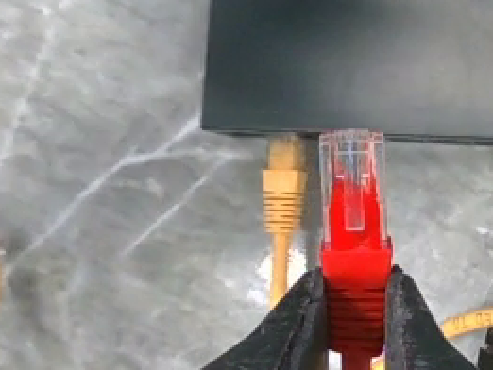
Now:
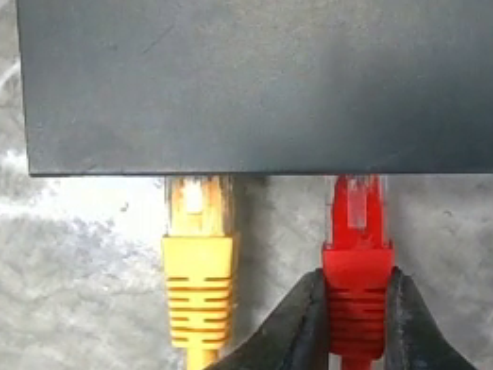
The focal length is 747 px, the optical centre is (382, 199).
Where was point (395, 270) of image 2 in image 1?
on the gripper
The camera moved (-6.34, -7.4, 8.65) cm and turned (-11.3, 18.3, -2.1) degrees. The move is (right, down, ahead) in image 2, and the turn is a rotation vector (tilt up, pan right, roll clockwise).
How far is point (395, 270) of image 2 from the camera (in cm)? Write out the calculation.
In image 1: it moves with the camera, so can't triangulate
Depth by eye ≈ 14.5 cm
